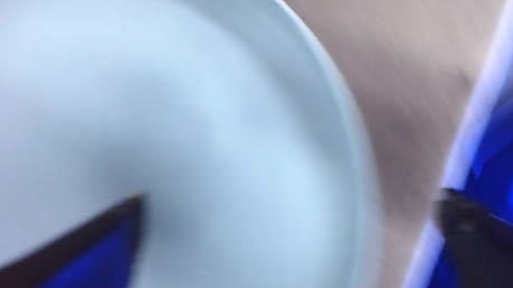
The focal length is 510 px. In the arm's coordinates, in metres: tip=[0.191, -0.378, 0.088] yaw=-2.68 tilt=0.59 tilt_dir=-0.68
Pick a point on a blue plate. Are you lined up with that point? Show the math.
Blue plate: at (95, 115)
Going straight down, the gripper lands at: (339, 202)
Error right in the image ≈ -0.102 m
Error up in the image ≈ 0.036 m
Image right, in the arm's axes = (cos(yaw), sin(yaw)) = (cos(-2.68), sin(-2.68)) = (-0.895, -0.445)
Image up, in the arm's axes = (-sin(yaw), cos(yaw)) = (0.445, -0.895)
Move = error right × image right + error up × image up = -0.102 × (-0.895, -0.445) + 0.036 × (0.445, -0.895) = (0.107, 0.013) m
Goal = tip + move = (0.191, -0.378) + (0.107, 0.013) = (0.298, -0.365) m
Distance to move = √(0.107² + 0.013²) = 0.108 m
Lined up (within 0.02 m)? 0.108 ≥ 0.02, so no
